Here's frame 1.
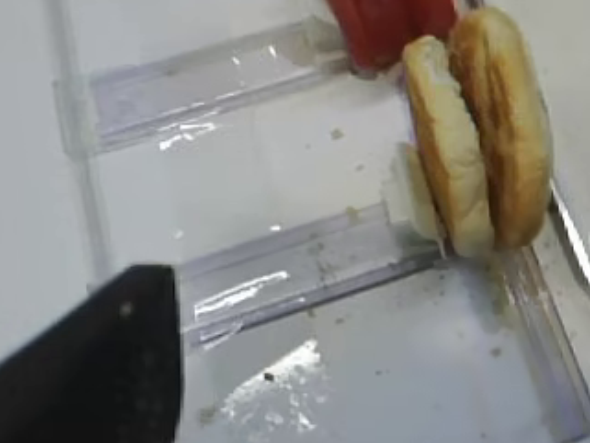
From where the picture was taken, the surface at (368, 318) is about 38.5 centimeters away.
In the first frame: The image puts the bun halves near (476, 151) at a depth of 30.8 centimeters.
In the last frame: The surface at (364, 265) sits 39.1 centimeters from the camera.
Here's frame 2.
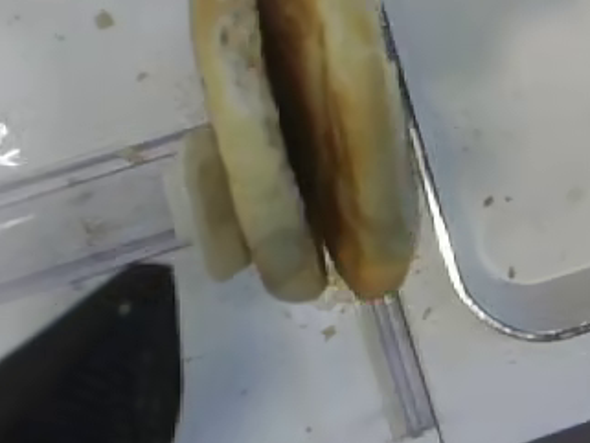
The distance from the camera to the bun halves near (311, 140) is 20.9 centimeters.
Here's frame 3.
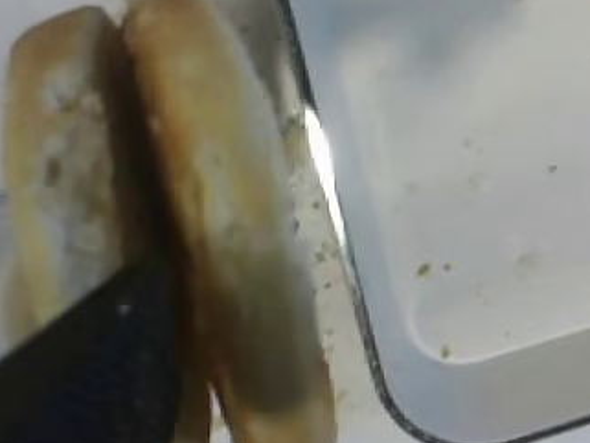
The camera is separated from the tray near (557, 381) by 23.8 centimeters.
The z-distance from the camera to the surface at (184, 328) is 14.3 centimeters.
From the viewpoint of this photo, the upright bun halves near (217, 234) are 12.6 centimeters away.
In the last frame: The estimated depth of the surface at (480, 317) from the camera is 24.2 centimeters.
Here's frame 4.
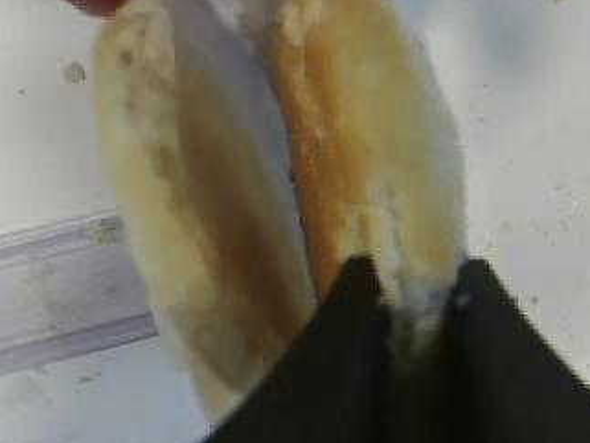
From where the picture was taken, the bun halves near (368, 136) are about 10.7 centimeters away.
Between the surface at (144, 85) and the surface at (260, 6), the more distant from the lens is the surface at (260, 6).
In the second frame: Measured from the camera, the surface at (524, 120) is 27.9 centimeters away.
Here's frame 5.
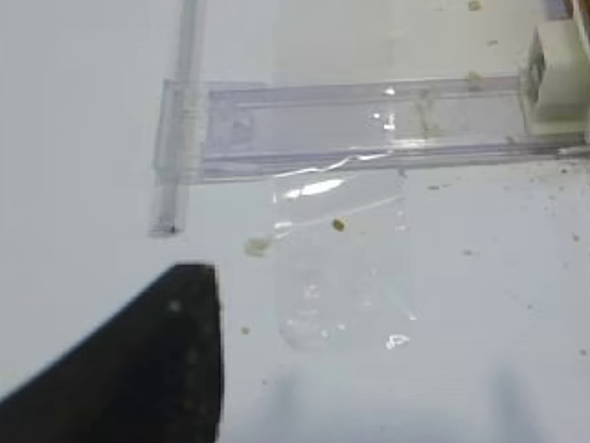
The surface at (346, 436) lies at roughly 27.7 centimeters from the camera.
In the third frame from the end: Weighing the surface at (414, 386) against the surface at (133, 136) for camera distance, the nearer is the surface at (133, 136).
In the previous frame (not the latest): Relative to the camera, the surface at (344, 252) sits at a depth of 11.2 centimeters.
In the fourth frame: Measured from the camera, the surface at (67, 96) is 23.7 centimeters away.
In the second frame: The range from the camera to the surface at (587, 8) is 27.1 centimeters.
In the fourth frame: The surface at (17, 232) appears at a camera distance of 25.0 centimeters.
